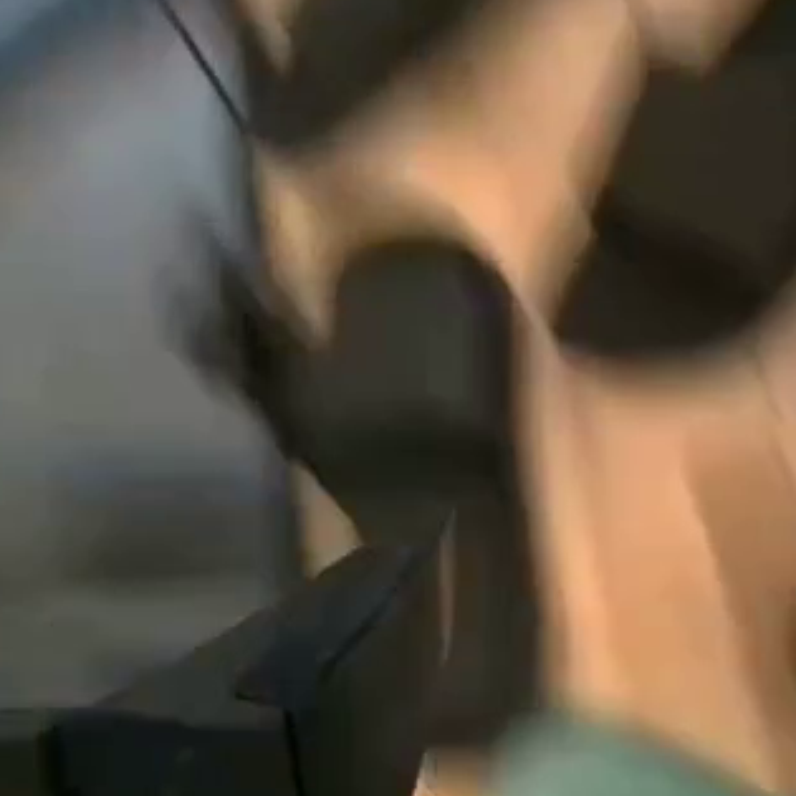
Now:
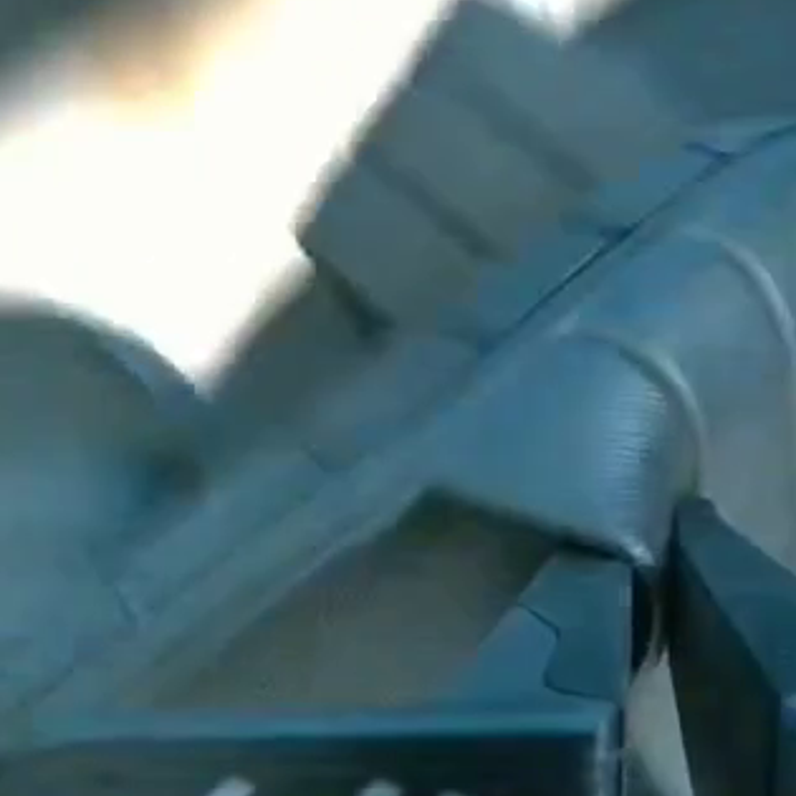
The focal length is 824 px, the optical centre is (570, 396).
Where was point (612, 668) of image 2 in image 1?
on the gripper
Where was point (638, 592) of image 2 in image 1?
on the gripper
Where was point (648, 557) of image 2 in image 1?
on the gripper
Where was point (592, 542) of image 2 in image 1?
on the gripper
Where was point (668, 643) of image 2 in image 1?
on the gripper
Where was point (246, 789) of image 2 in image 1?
on the gripper
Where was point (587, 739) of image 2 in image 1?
on the gripper
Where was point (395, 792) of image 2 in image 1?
on the gripper
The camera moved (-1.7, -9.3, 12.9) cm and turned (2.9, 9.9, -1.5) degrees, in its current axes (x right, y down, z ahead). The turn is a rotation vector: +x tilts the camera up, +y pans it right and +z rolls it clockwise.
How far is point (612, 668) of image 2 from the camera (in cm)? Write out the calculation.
Match in image 1: it moves with the camera, so can't triangulate
Depth: about 6.4 cm
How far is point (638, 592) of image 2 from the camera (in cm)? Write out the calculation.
Match in image 1: it moves with the camera, so can't triangulate
Depth: about 8.5 cm
